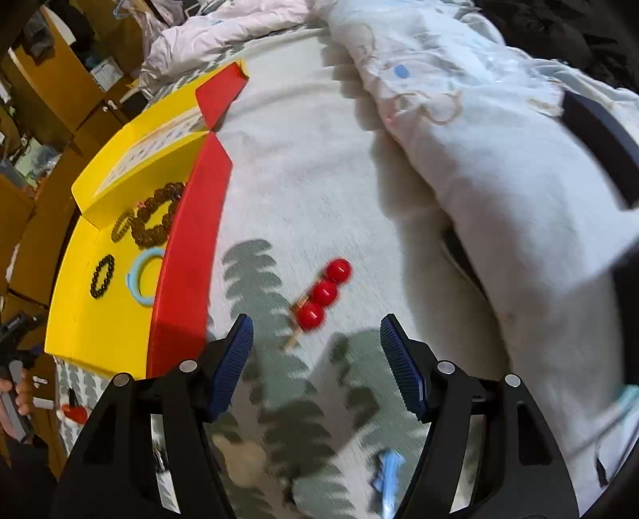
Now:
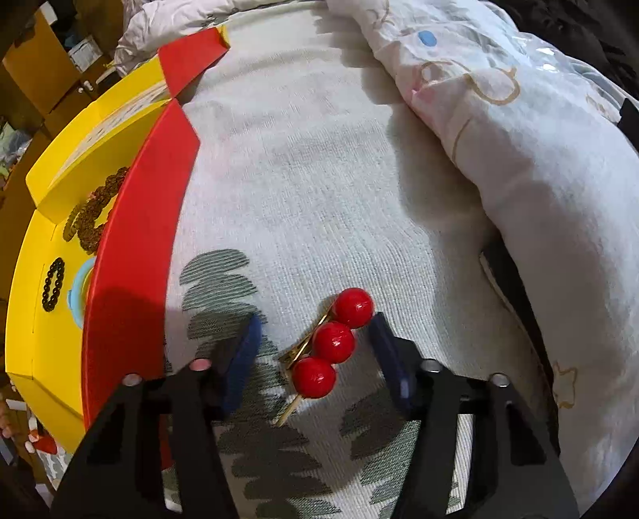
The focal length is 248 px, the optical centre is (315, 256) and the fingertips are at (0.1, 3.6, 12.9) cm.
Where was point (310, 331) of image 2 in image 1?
[310, 288]
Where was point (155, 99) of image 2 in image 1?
[194, 129]
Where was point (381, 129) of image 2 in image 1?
[366, 151]
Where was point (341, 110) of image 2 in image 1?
[338, 136]
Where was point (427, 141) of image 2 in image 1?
[400, 157]
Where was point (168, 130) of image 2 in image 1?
[211, 156]
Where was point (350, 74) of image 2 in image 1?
[346, 105]
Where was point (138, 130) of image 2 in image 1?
[182, 154]
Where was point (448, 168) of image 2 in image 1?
[414, 175]
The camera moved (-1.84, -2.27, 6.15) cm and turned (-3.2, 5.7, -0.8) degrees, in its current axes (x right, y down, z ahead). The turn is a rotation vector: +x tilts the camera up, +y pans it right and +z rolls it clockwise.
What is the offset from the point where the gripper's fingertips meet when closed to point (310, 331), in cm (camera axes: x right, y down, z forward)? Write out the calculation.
In image 1: (310, 288)
Lens distortion: small
With the camera's turn undone = (310, 288) rotated by (3.2, -5.7, 0.8) degrees = (285, 274)
Parallax in y = 274 − 331 = -57 px
Pixels from centre = 274 − 256 = 18 px
Depth = (focal length × move down − pixels from centre × move ahead) / parallax = (248 × (-2.27) − 18 × 6.15) / (-57) = (-562.96 − 110.7) / (-57) = -673.66 / (-57) = 11.8 cm
Right of the camera = (x − centre x) × depth / focal length = (310 − 315) × 11.8 / 248 = -0.2 cm
Down from the camera = (y − centre y) × depth / focal length = (331 − 256) × 11.8 / 248 = 3.6 cm
Offset = (right, down, depth) − fingertips = (-0.2, 3.6, 11.8) − (0.1, 3.6, 12.9) = (-0.3, 0.0, -1.1) cm
Would closing now pinch that exact spot? yes
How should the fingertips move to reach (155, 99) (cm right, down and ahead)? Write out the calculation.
In image 1: (194, 129)
Lens distortion: too large to triangulate
Depth ≈ 17.3 cm
Right of the camera ≈ -16.1 cm
Down from the camera ≈ -15.9 cm
Offset = (right, down, depth) − fingertips = (-16.1, -15.9, 17.3) − (0.1, 3.6, 12.9) = (-16.2, -19.5, 4.4) cm
Would closing now pinch that exact spot? no
